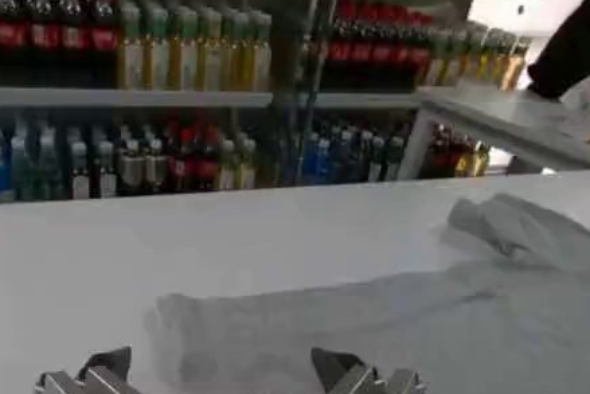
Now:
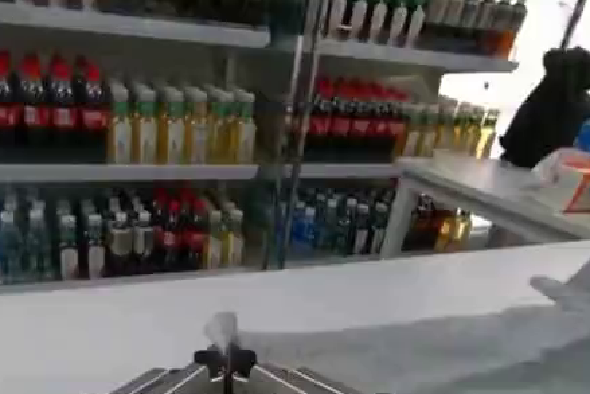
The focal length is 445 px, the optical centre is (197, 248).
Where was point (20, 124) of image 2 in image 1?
[29, 44]
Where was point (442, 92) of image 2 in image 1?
[472, 16]
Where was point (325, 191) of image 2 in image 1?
[340, 123]
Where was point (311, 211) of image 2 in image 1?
[325, 143]
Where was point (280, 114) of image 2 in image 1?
[297, 40]
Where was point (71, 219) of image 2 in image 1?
[82, 147]
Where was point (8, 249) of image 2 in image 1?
[20, 176]
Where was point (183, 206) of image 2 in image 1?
[195, 136]
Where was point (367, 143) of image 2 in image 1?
[387, 71]
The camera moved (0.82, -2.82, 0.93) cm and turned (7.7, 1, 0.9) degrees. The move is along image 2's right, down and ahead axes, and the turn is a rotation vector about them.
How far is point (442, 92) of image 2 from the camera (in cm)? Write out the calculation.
In image 1: (472, 16)
Lens distortion: small
With the camera's turn undone = (472, 16) rotated by (-7.7, -1, -0.9) degrees = (443, 86)
Disparity in y = 86 − 92 = -6 px, too small to triangulate
Depth by eye ≈ 182.2 cm
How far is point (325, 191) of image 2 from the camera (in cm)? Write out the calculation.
In image 1: (340, 123)
Lens distortion: small
With the camera's turn undone = (340, 123) rotated by (-7.7, -1, -0.9) degrees = (326, 184)
Disparity in y = 184 − 191 = -7 px, too small to triangulate
Depth by eye ≈ 158.3 cm
